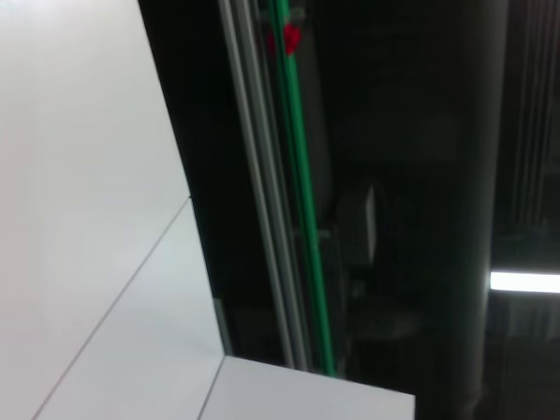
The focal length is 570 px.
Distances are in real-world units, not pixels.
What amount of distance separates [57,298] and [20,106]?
198 mm

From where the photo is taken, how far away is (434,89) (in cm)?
219.9

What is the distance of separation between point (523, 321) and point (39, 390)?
260.4 centimetres

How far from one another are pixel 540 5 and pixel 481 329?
1476mm

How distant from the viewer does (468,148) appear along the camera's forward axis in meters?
2.275

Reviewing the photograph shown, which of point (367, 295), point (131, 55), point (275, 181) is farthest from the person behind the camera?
point (367, 295)

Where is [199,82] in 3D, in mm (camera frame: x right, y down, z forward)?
(-279, -445, 1991)

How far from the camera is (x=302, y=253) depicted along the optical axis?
220.6 centimetres

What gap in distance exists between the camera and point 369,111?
7.519 feet

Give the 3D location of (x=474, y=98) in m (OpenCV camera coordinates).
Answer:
(0.729, -0.419, 2.170)

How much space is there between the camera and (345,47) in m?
2.194

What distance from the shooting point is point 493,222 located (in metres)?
2.481

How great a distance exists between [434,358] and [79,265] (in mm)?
2586

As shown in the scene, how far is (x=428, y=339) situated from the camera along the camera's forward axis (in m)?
2.845

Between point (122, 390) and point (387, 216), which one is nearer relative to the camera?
point (122, 390)

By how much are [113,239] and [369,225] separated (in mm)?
1848

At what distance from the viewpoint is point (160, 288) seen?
0.814 metres

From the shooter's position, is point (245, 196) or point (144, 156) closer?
point (144, 156)

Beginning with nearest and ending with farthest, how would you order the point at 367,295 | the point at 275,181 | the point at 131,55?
the point at 131,55
the point at 275,181
the point at 367,295

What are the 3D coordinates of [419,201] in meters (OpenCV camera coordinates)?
(0.593, -0.036, 2.449)

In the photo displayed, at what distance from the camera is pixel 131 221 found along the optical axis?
724 mm

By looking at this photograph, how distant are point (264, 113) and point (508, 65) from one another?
3.199ft
